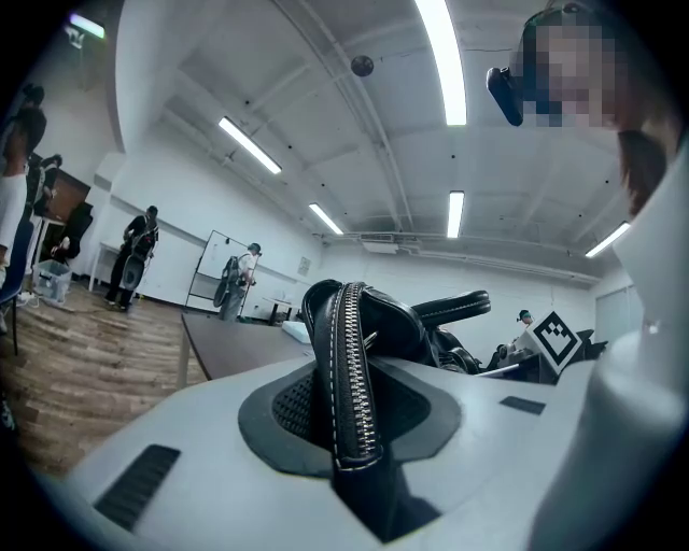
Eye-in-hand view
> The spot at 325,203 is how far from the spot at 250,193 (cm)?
184.8 cm
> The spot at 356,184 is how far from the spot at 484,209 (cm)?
281.3 cm
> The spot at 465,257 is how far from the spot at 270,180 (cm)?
483.5 cm
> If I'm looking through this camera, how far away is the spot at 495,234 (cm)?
320.2 cm
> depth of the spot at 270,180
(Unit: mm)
3259 mm
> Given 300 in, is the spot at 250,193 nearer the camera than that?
yes
